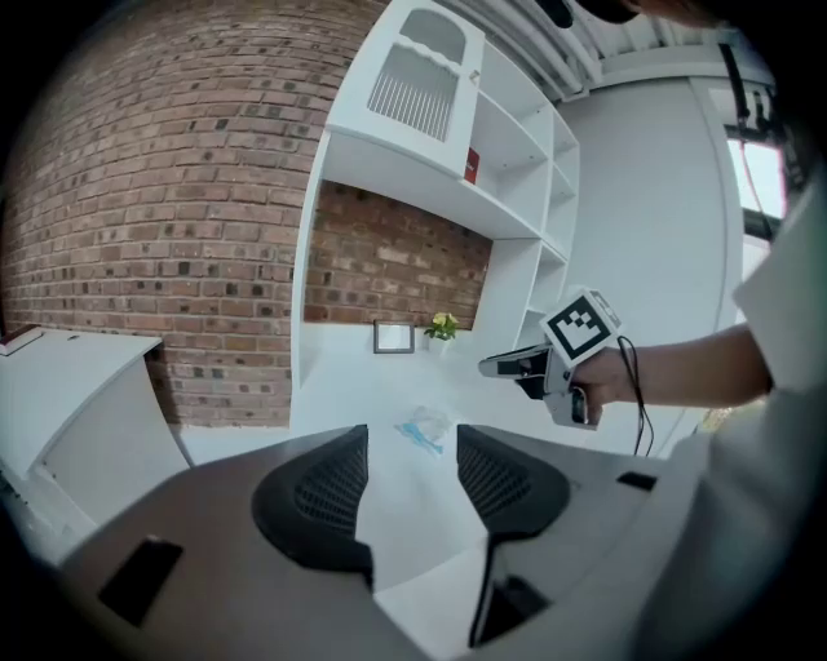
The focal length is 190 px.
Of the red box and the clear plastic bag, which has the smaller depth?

The clear plastic bag.

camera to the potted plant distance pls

70.3cm.

